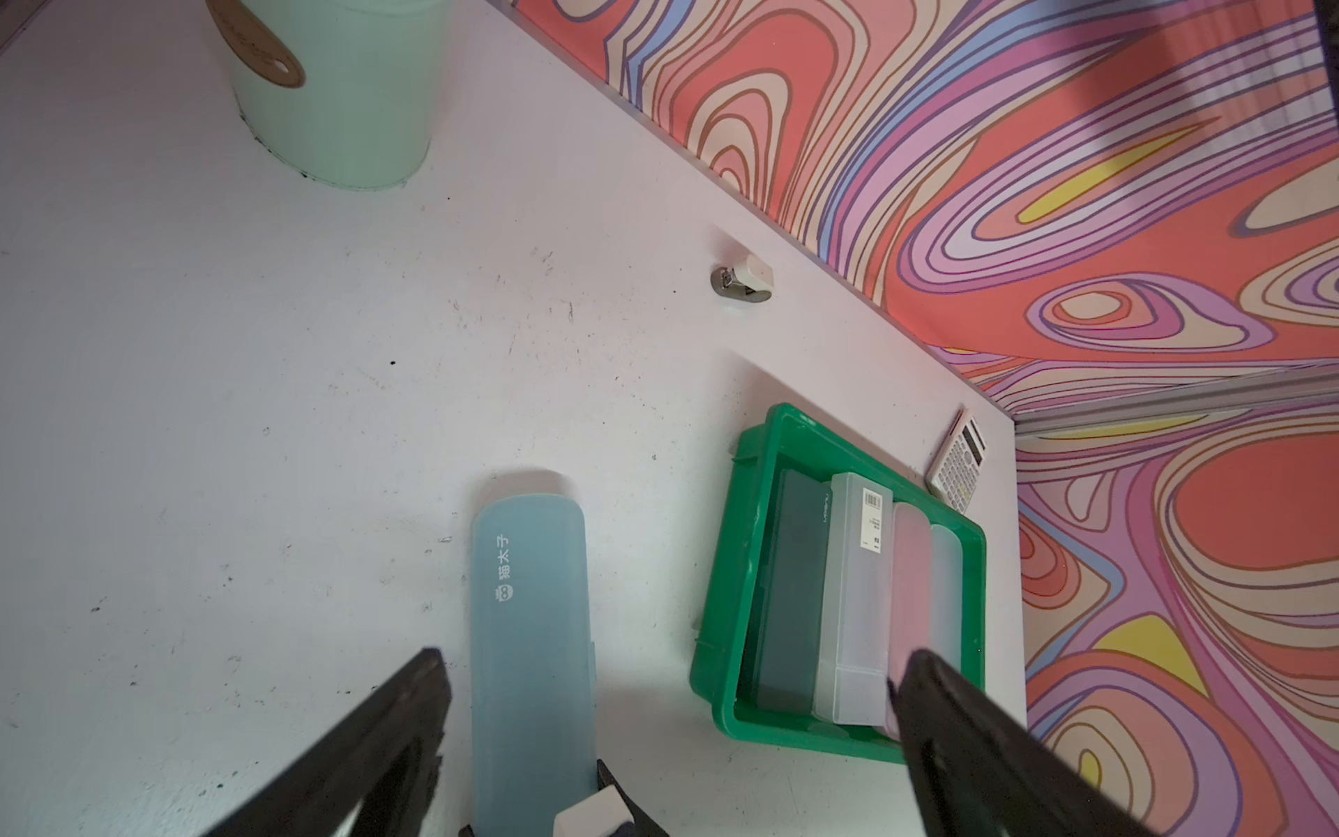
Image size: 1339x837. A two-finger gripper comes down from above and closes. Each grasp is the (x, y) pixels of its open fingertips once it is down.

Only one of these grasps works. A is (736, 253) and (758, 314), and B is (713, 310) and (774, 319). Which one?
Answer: A

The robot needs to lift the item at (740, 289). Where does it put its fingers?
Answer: [[723, 260], [769, 310]]

